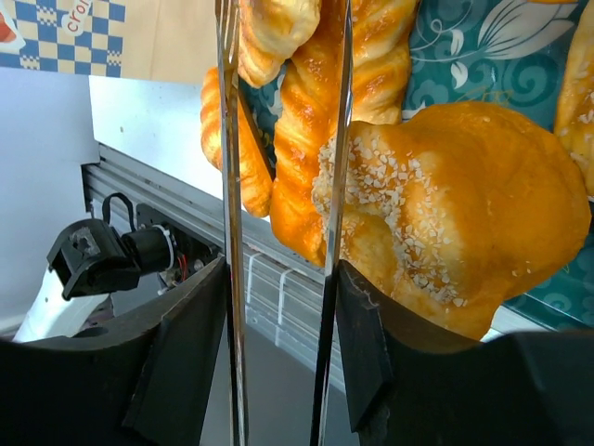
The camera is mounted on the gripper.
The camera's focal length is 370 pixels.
Would cropping away the left half of this picture keep the seeded bun near (467,211) in view?

Yes.

Which side of the image, left or right, is nearer to the croissant near (574,121)?

Right.

If this photo were rotated 90 degrees clockwise, would the croissant near (574,121) end up nearer the top or bottom?

Bottom.

If the image is read out row by row starting from the top, is the seeded bun near (467,211) reached after the croissant near (574,121)?

Yes.

